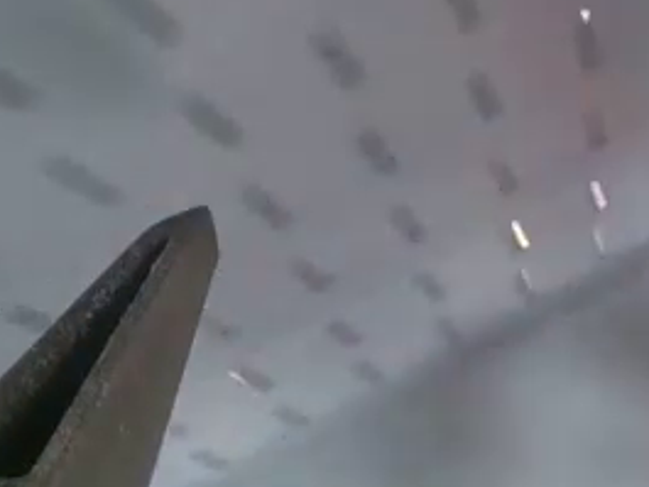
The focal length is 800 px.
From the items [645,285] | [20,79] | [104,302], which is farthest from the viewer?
[645,285]

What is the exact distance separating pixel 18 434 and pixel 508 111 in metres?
0.12

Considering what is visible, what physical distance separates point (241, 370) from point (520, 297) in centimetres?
8.0

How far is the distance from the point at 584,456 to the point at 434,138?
0.329 ft

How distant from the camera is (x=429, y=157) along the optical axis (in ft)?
0.58

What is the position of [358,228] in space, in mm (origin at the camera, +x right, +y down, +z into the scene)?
(8, -3, 184)

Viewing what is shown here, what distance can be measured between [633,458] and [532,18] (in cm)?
12.0

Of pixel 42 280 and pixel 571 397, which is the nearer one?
pixel 42 280

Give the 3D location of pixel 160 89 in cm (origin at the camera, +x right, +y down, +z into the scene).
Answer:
(-2.6, -2.5, 14.3)

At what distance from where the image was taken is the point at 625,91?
18.2 cm

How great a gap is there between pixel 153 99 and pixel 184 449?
0.11 m

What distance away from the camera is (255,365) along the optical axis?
0.678 feet

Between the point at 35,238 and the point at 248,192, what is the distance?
39 mm

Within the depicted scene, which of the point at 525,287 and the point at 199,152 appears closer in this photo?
the point at 199,152

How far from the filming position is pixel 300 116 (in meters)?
0.16

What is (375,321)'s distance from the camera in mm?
211

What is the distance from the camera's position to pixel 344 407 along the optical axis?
233mm

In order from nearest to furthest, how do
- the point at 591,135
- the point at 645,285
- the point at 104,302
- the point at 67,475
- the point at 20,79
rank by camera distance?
the point at 67,475 → the point at 104,302 → the point at 20,79 → the point at 591,135 → the point at 645,285

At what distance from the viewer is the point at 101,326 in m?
0.10

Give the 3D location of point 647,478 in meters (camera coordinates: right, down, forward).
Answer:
(0.085, 0.062, 0.201)

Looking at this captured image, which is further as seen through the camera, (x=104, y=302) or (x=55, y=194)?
(x=55, y=194)

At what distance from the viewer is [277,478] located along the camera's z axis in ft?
0.77

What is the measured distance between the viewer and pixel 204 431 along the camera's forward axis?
0.718 ft
